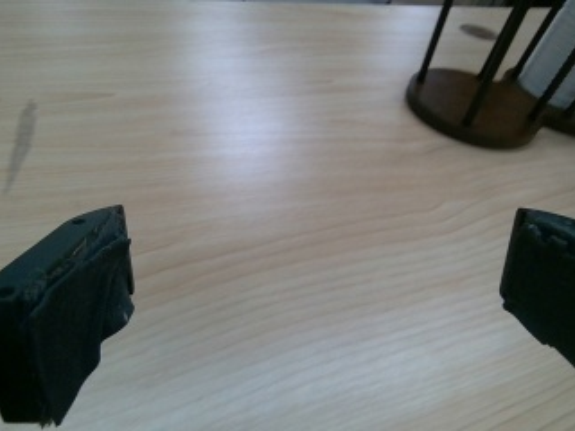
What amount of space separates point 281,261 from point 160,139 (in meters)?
0.119

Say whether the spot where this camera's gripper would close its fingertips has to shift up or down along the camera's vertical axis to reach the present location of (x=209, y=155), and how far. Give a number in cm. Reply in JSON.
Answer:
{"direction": "up", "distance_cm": 4.5}

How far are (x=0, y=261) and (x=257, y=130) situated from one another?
0.167 metres

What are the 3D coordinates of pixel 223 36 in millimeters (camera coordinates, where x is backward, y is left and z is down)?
(-369, 61, -170)

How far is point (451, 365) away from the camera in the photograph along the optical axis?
0.169 metres

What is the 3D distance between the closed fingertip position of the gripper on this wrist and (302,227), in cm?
9.9

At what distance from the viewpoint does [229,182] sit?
0.751ft

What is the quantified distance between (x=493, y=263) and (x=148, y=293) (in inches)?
7.06

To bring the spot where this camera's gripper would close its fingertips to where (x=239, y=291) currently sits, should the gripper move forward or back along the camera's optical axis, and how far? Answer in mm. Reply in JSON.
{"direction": "forward", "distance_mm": 65}

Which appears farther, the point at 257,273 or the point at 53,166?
the point at 53,166

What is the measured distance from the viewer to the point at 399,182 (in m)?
0.252

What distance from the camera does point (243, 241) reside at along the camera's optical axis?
0.655 ft

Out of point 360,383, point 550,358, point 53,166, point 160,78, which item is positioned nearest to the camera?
point 360,383

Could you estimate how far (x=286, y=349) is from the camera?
16.3 cm

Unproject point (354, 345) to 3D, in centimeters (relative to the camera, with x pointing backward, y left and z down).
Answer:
(-16.9, -2.9, 5.6)

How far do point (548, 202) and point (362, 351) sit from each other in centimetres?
18.2

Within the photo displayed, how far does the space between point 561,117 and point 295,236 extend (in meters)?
0.265

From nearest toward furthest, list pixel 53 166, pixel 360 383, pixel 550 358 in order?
1. pixel 360 383
2. pixel 550 358
3. pixel 53 166

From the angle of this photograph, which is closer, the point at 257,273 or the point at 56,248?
the point at 56,248

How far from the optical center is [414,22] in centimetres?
47.2

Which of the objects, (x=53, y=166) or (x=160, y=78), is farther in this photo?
(x=160, y=78)

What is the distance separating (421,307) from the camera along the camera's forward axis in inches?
7.37

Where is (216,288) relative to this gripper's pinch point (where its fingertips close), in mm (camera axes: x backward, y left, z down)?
(-65, 39, 26)

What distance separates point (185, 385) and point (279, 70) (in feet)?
0.885

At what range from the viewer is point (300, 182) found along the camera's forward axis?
0.238m

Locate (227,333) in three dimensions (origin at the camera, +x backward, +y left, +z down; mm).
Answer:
(-164, 26, 50)

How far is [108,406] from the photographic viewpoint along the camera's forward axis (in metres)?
0.138
